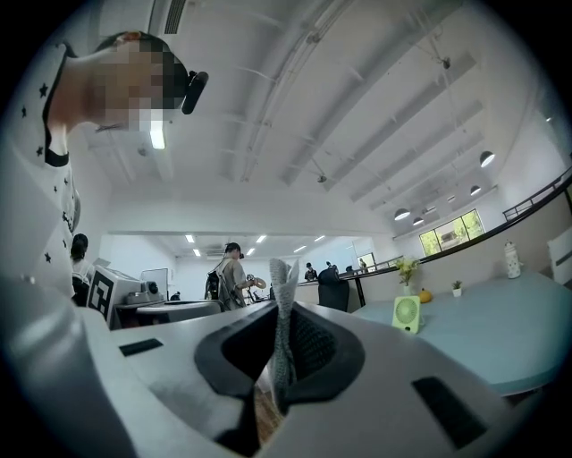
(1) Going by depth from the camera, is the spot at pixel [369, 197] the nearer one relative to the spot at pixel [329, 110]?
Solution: No.
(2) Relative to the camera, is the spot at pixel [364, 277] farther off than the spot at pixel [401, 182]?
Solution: No.
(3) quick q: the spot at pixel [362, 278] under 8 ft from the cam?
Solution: Yes.
